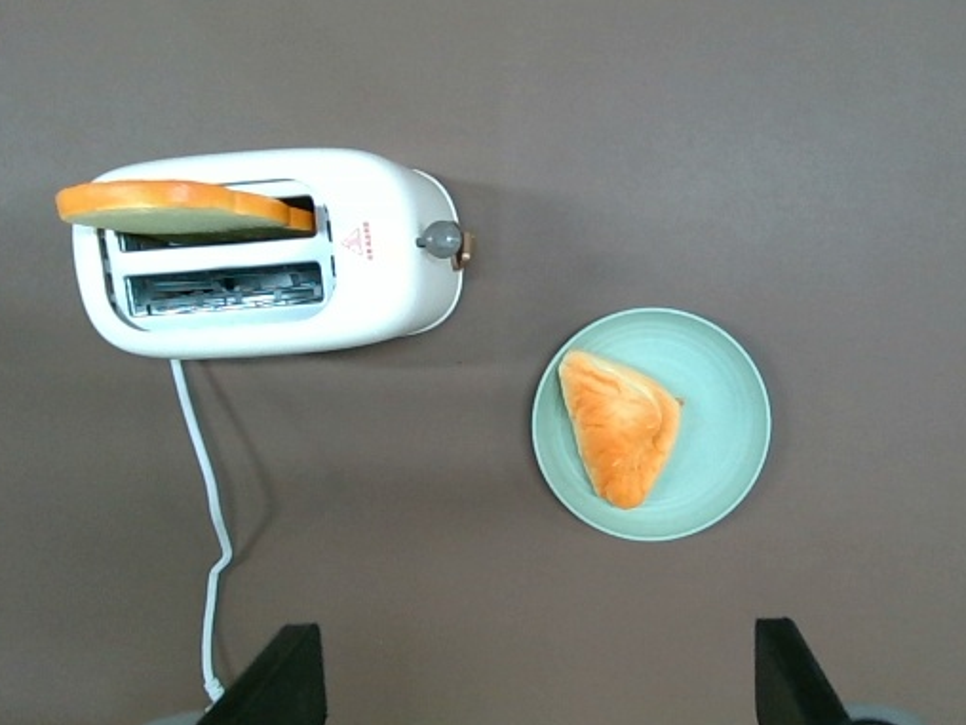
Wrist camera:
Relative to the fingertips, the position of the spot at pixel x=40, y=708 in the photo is lower.
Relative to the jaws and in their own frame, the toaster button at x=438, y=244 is 92 mm to the left, 87 mm up and 337 mm forward.
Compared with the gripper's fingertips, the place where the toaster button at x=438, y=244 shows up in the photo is higher.
